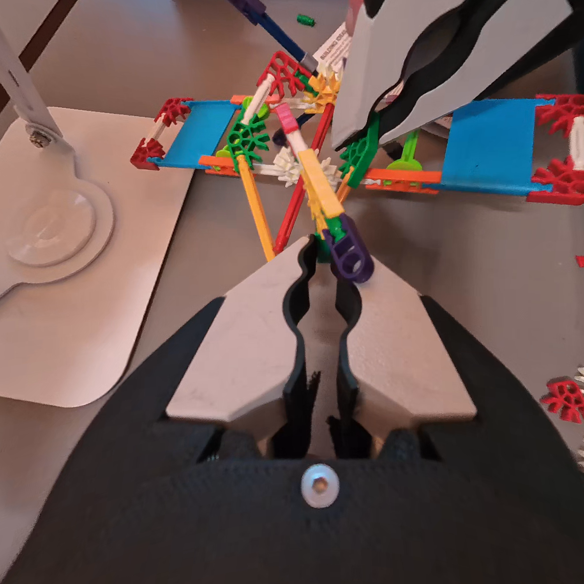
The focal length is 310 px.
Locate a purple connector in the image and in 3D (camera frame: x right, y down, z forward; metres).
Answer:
(348, 254), at (0.019, -0.013, 0.099)

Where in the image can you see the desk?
(208, 56)

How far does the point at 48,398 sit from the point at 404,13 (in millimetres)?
275

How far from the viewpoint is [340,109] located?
140mm

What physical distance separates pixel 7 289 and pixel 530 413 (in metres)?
0.30

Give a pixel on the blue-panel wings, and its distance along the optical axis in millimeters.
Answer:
[489,145], 139 millimeters

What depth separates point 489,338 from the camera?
0.20 m

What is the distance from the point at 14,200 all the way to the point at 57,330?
11.5cm

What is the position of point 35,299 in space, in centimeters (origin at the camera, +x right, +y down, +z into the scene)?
(-17.4, 0.3, 23.8)

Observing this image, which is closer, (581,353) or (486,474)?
(486,474)

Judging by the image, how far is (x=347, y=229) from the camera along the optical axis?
0.331 ft

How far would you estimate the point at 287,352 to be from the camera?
0.258 feet

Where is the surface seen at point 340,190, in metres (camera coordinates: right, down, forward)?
(0.026, -0.052, 0.153)

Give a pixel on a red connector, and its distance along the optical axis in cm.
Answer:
(566, 400), 18.2 cm

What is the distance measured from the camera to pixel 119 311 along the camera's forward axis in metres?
0.23

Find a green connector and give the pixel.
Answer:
(320, 250)

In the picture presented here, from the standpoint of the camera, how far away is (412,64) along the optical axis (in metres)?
0.14

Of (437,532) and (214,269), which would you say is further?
(214,269)

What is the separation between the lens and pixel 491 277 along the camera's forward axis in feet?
0.69

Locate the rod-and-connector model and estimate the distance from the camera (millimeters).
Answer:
(309, 155), 117 millimeters

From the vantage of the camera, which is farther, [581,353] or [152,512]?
[581,353]

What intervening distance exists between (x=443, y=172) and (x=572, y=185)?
0.05 m

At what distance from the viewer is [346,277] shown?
0.322ft
